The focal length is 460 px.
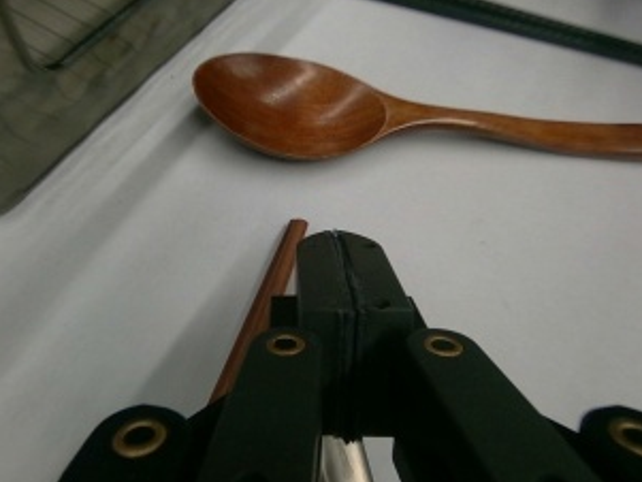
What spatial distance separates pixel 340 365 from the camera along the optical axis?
71 millimetres

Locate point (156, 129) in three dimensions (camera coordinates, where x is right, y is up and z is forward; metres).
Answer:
(-0.057, 0.039, 0.156)

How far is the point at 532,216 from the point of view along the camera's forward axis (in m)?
0.169

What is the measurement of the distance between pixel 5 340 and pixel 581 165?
204 millimetres

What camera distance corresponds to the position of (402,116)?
0.537 ft

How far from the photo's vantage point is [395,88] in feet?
0.609

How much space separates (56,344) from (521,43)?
8.61 inches

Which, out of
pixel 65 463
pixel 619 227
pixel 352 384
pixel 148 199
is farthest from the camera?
pixel 619 227

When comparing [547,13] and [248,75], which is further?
[547,13]

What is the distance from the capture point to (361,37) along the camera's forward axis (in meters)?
0.195

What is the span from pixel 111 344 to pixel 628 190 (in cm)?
19.0

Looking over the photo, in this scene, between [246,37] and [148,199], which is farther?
[246,37]

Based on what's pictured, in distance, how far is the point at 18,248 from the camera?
13.0 cm

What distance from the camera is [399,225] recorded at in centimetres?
15.7

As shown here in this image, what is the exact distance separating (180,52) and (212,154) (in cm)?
4.9

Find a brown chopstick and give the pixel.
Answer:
[263, 295]

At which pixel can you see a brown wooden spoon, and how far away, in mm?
(301, 103), 151 mm

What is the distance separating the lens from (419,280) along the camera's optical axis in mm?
149

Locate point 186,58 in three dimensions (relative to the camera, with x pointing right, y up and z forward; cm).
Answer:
(-5.1, 6.9, 17.2)
